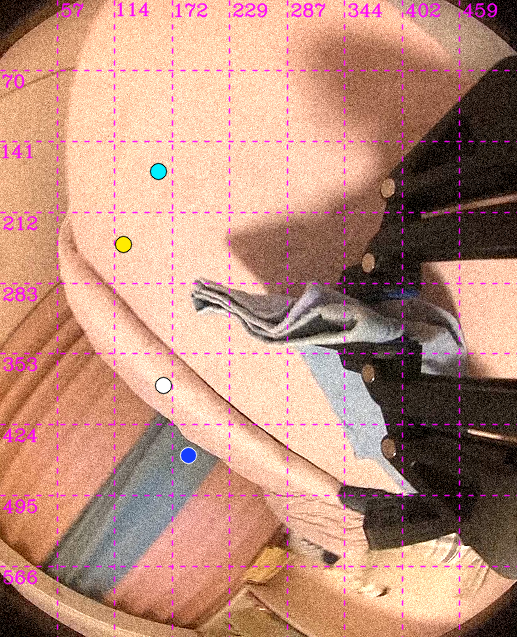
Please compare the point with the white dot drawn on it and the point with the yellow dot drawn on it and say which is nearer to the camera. The point with the yellow dot drawn on it.
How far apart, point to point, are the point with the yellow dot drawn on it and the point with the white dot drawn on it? 36.6 cm.
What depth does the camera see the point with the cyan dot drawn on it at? 18.7 cm.
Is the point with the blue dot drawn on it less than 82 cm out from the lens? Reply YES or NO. NO.
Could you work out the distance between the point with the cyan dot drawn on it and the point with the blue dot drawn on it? 143.6 cm.
